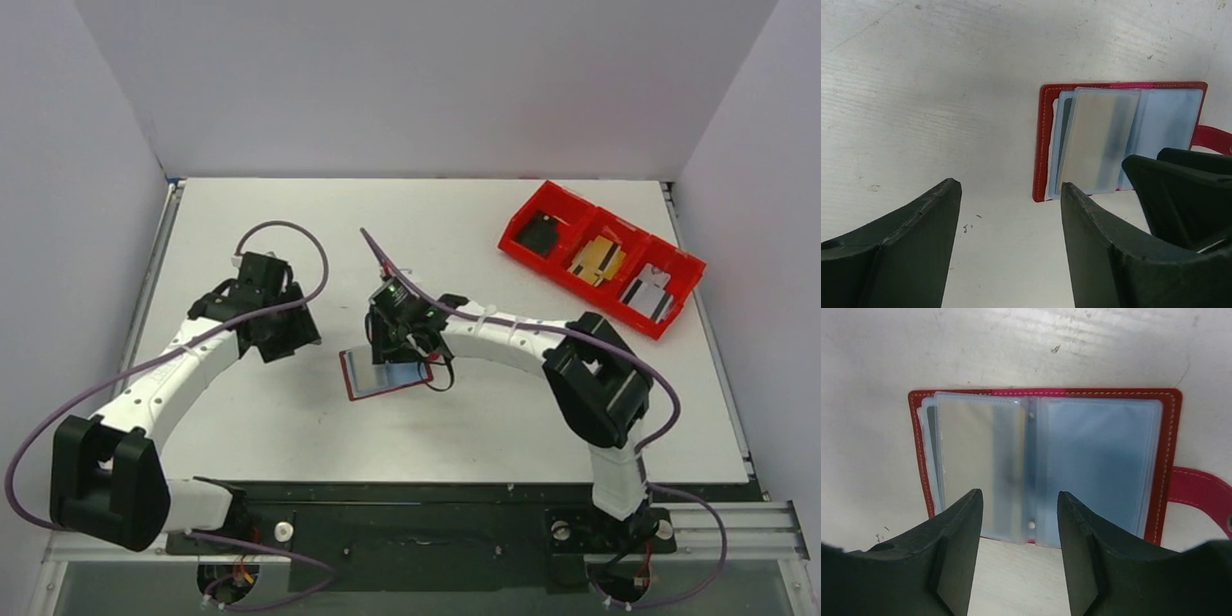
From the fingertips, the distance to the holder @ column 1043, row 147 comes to 117 millimetres.
